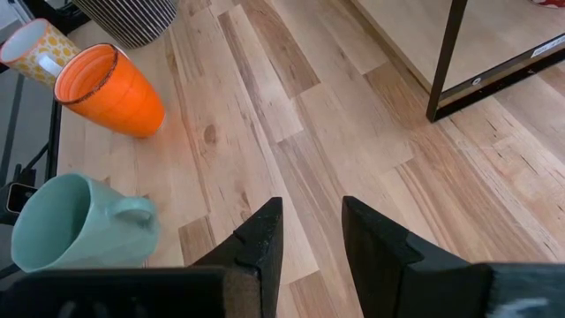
1. From where this photo was taken, how far away is point 249,109? Answer in a sentence.
It's 36.4 cm away.
2. How far off is point 368,133 from whoever took this picture? Tell me briefly.
30.0 cm.
3. Which is nearer to us in this shot, point 109,256 or point 89,34? Answer in a sentence.
Point 109,256 is closer to the camera.
4. What distance is point 169,28 from the camera at? Tell me briefly.
Close to 49.9 cm.
5. I need the actual distance from point 368,133 to point 251,219, not the on-screen one. Answer in a sentence.
I'd say 24.1 cm.
6. Who's closer to the camera, point 251,219 or point 532,92? Tell me briefly.
Point 251,219, by the look of it.
7. how far between point 169,28 and point 249,109
Tell me briefly.
Around 26.7 cm, point to point.
